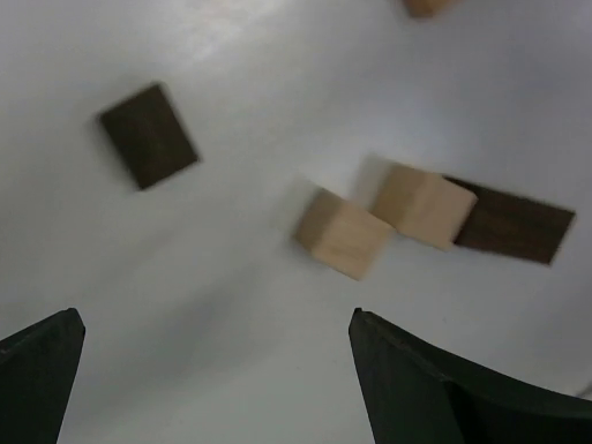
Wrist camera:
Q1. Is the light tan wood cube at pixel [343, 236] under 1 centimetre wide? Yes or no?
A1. No.

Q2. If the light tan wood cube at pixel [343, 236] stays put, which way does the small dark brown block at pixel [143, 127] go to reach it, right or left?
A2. Right.

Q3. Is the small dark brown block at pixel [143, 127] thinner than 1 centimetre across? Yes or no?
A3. No.

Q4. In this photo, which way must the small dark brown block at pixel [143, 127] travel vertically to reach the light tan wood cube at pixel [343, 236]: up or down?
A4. Down.

